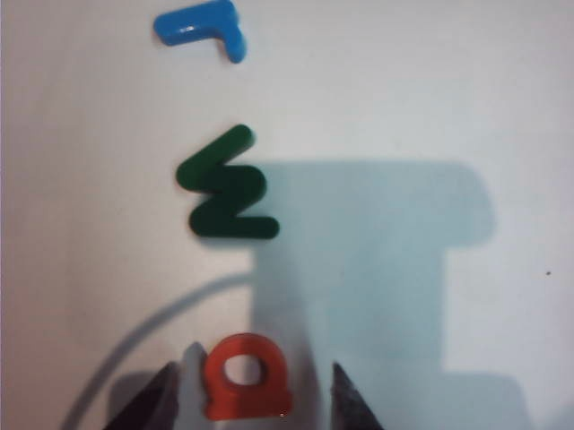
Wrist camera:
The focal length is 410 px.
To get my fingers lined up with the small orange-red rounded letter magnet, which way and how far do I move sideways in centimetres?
0.7 to the left
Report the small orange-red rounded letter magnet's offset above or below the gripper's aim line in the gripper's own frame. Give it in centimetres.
1.8 down
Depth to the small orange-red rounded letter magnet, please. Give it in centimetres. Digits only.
10.9
